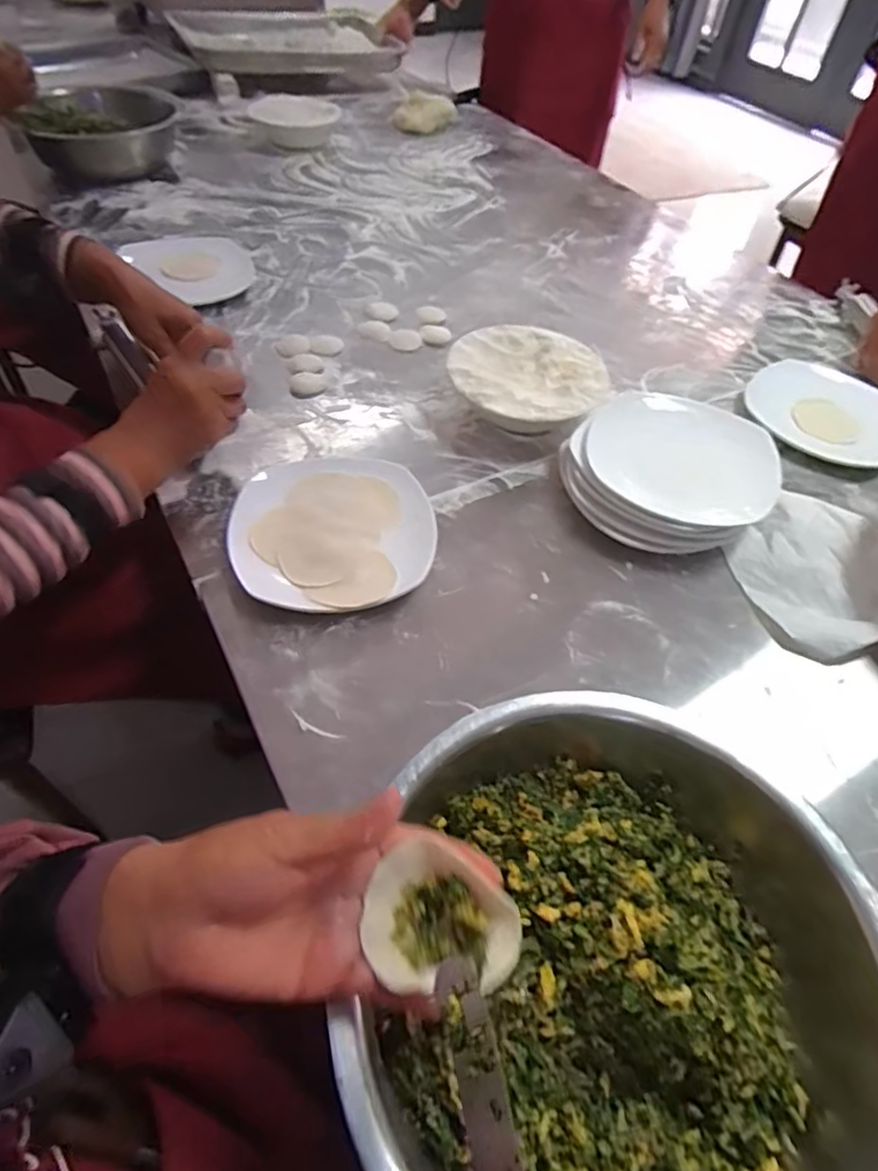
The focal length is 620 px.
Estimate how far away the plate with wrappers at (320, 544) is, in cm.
57.8
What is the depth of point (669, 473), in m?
0.570
